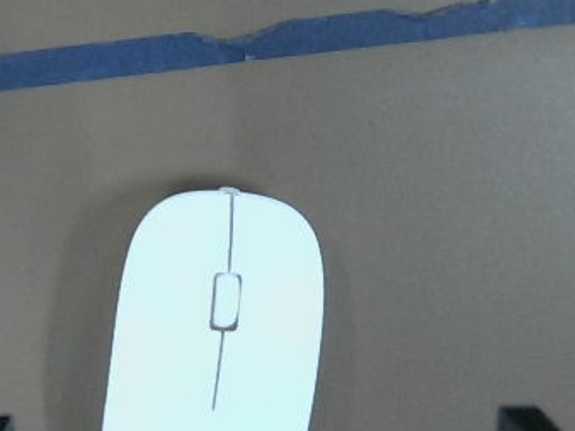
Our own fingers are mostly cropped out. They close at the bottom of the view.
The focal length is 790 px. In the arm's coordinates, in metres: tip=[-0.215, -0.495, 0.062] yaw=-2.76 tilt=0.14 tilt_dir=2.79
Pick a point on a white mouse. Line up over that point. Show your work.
White mouse: pixel (216, 331)
Where the gripper would land: (215, 318)
Gap right in the picture: about 0.000 m
Gap up in the picture: about -0.003 m
Picture right, in the arm's axes = (cos(yaw), sin(yaw)) = (cos(-2.76), sin(-2.76)) = (-0.928, -0.372)
Picture up, in the arm's axes = (-sin(yaw), cos(yaw)) = (0.372, -0.928)
Move = gap right * picture right + gap up * picture up = 0.000 * (-0.928, -0.372) + (-0.003) * (0.372, -0.928) = (-0.001, 0.003) m
New position = tip + move = (-0.215, -0.495) + (-0.001, 0.003) = (-0.216, -0.492) m
Length of the move = sqrt((-0.001)^2 + 0.003^2) = 0.003 m
Lined up to begin with (within 0.02 m)? 0.003 < 0.02, so yes
